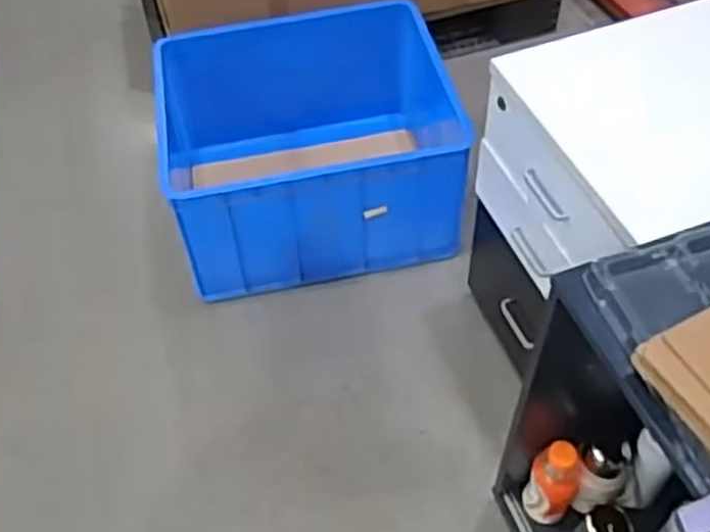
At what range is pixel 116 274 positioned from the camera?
1628mm

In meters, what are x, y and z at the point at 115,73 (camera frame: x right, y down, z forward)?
(-0.657, -0.526, 2.070)

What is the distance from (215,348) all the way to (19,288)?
0.474m

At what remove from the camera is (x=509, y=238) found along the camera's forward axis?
1.296 metres

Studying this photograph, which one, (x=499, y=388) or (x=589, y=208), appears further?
(x=499, y=388)

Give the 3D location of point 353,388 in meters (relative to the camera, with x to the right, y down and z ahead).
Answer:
(-0.004, 0.222, 1.507)

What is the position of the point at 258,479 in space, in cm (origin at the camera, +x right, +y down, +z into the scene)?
(-16.6, 35.7, 139.7)

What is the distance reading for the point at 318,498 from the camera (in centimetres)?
138.1

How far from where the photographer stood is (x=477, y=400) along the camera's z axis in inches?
61.10

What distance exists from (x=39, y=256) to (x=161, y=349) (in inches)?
16.20

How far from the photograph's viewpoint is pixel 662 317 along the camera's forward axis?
33.36 inches

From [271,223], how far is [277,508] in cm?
49.3

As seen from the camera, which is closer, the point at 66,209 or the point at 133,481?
the point at 133,481

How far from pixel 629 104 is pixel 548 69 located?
0.461ft

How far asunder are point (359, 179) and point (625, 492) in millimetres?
675

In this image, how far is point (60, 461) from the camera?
144.1 centimetres

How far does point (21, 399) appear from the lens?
1.509 meters

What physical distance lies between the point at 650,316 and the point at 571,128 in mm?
546

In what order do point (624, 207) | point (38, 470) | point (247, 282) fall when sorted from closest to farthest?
1. point (624, 207)
2. point (38, 470)
3. point (247, 282)

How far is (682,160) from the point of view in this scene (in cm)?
124.9

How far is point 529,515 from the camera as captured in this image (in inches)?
52.34

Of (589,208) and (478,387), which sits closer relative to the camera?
(589,208)

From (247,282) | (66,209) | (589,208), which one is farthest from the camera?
(66,209)
